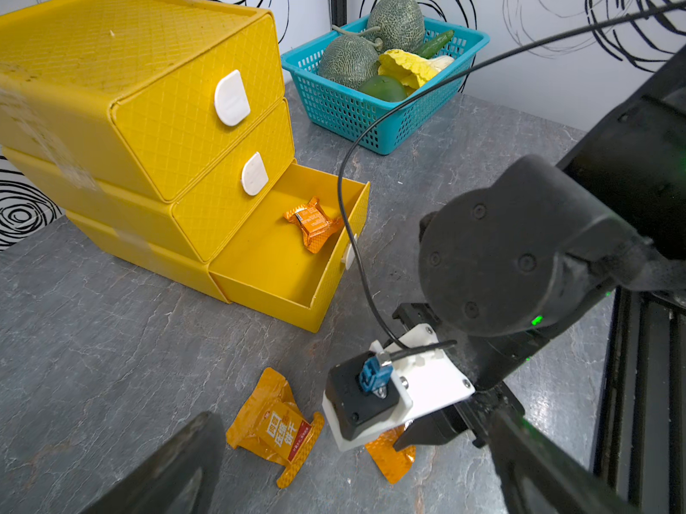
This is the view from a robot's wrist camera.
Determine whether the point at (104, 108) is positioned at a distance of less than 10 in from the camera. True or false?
True

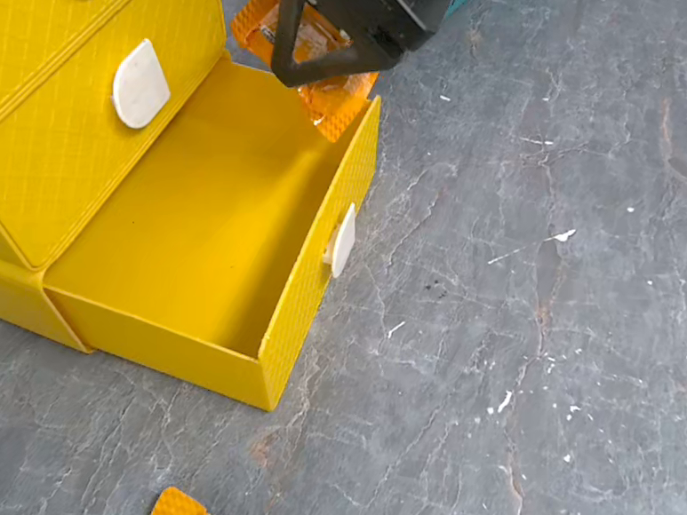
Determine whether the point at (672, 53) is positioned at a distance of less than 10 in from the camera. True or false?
False

